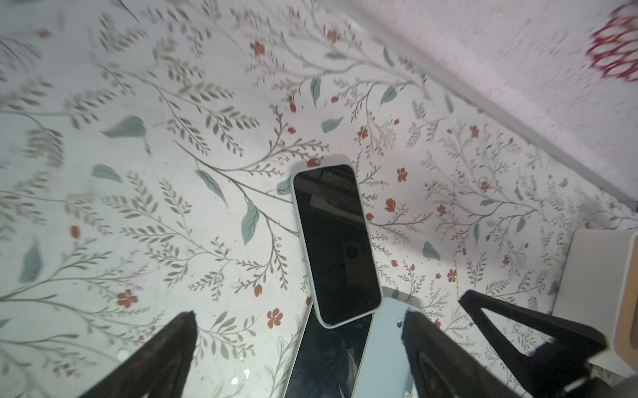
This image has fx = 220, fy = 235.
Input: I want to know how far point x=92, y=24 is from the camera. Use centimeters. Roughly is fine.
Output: Point x=92, y=24 sits about 19cm away.
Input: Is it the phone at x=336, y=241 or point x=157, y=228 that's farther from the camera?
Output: Farther: the phone at x=336, y=241
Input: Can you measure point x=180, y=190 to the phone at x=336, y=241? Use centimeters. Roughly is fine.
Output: approx 16cm
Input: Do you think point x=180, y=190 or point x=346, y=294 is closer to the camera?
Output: point x=180, y=190
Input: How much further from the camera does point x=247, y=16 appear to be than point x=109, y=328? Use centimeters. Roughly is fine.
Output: Looks like 5cm.
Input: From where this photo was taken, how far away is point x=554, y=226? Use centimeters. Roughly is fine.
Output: I'd say 36cm.
